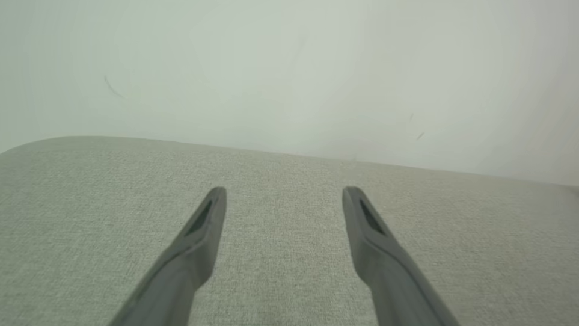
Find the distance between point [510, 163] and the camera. 58.8 cm
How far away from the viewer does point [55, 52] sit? 42.2 cm
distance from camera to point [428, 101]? 51.5 cm
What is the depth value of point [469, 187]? 36.2 cm
